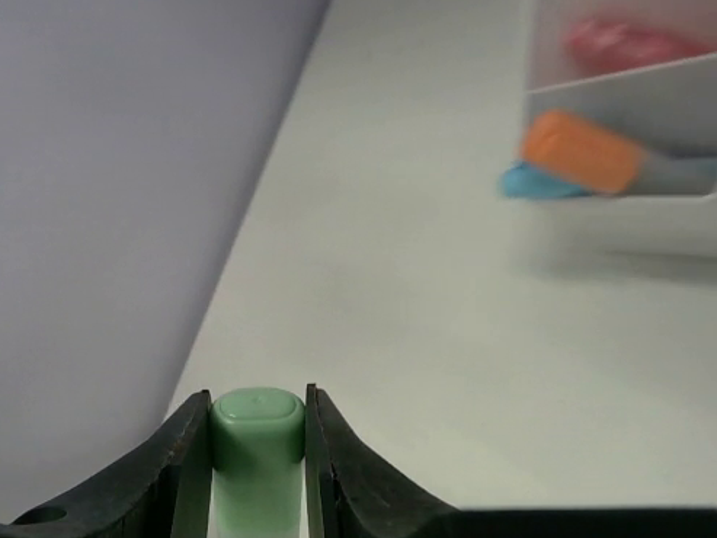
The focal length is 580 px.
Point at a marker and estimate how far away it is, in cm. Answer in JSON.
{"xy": [256, 422], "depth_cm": 13.9}
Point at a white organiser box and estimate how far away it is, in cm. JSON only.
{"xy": [679, 106], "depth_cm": 24.7}
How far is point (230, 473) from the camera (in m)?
0.15
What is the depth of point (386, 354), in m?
0.43
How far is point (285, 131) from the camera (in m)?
0.69
